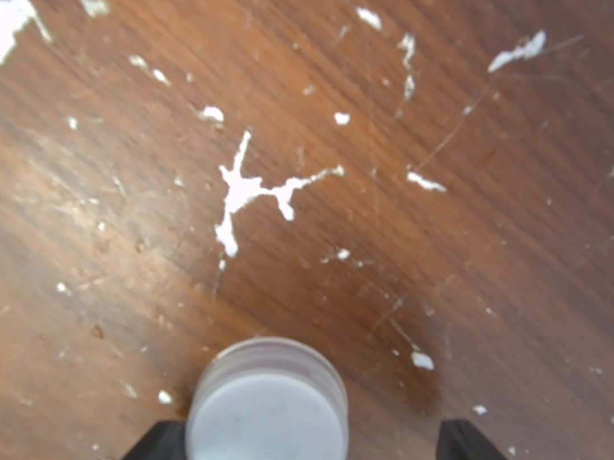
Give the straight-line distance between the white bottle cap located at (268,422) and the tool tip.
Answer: ~12 mm
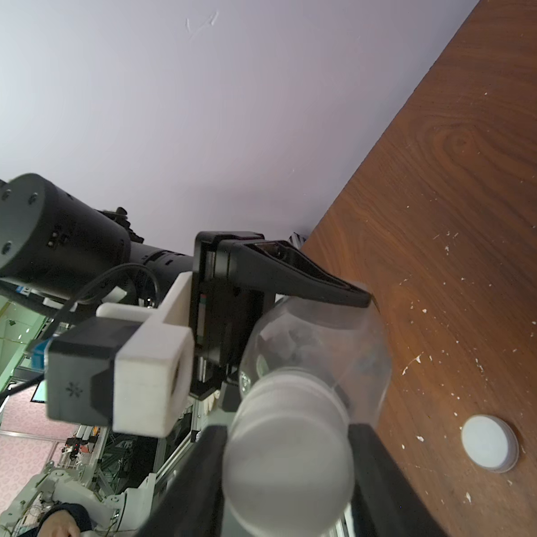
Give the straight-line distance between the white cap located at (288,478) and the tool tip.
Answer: ~20 mm
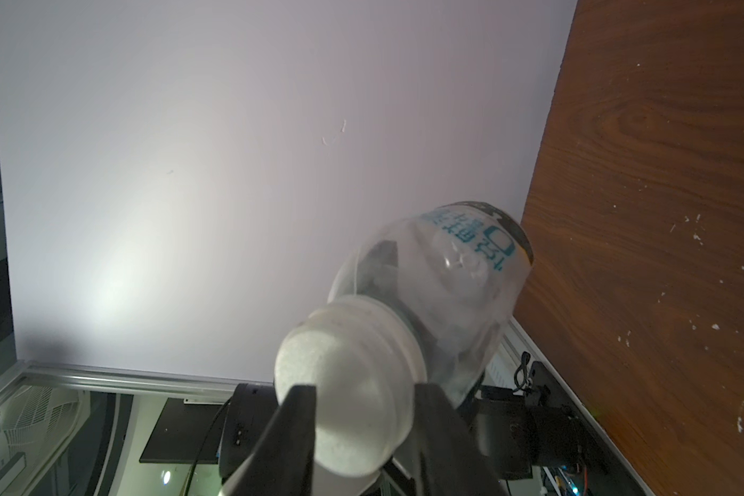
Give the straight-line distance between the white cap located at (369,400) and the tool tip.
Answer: ~9 mm
